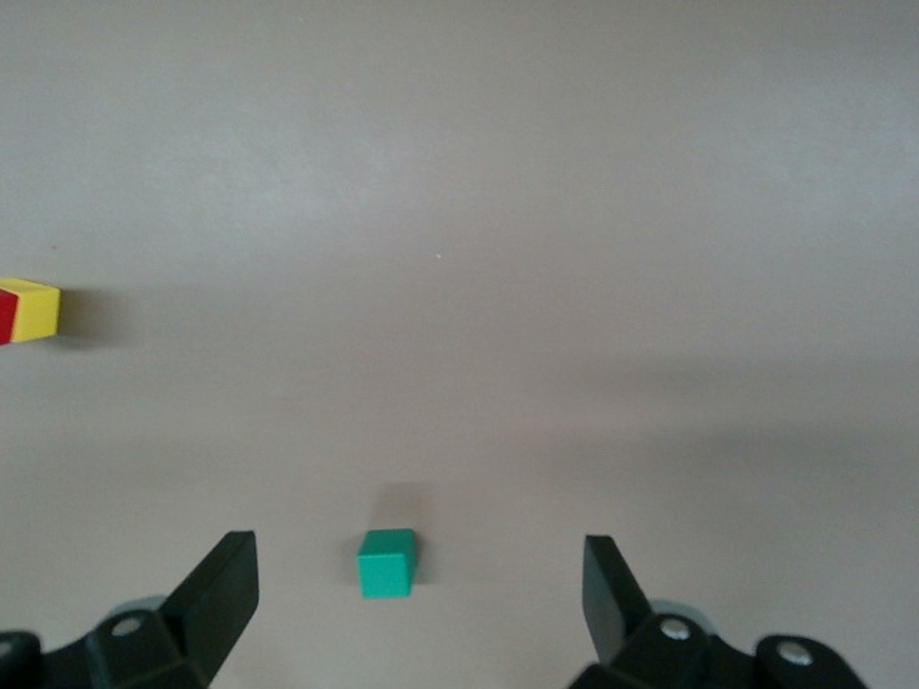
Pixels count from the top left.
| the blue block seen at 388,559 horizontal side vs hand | left |
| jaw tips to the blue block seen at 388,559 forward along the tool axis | 355 mm |
